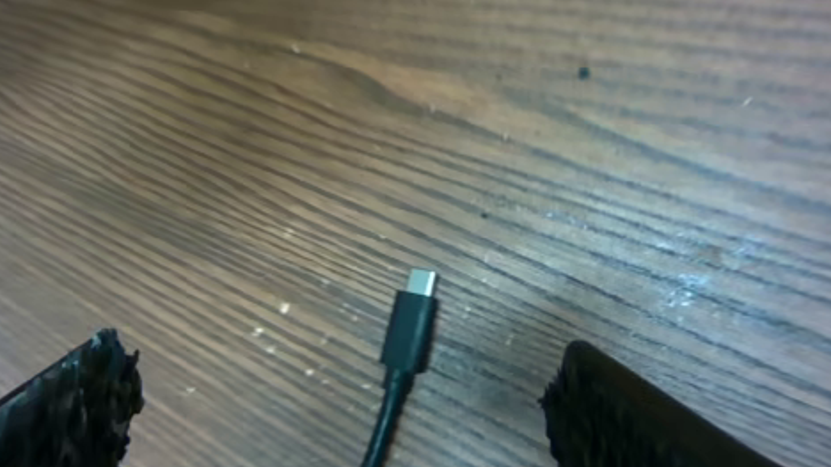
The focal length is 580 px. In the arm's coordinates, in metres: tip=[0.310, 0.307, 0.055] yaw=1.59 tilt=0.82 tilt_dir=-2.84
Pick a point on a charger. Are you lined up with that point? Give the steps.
Charger: at (409, 320)
Spot straight below the gripper: (423, 369)
Error right in the picture ≈ -0.003 m
Error up in the picture ≈ 0.013 m
Picture right, in the arm's axes = (cos(yaw), sin(yaw)) = (cos(1.59), sin(1.59)) = (-0.019, 1.000)
Picture up, in the arm's axes = (-sin(yaw), cos(yaw)) = (-1.000, -0.019)
Move = error right * picture right + error up * picture up = -0.003 * (-0.019, 1.000) + 0.013 * (-1.000, -0.019) = (-0.013, -0.003) m
New position = tip + move = (0.310, 0.307) + (-0.013, -0.003) = (0.297, 0.304) m
Length of the move = sqrt((-0.013)^2 + (-0.003)^2) = 0.013 m
Lined up (within 0.02 m)? 0.013 < 0.02, so yes
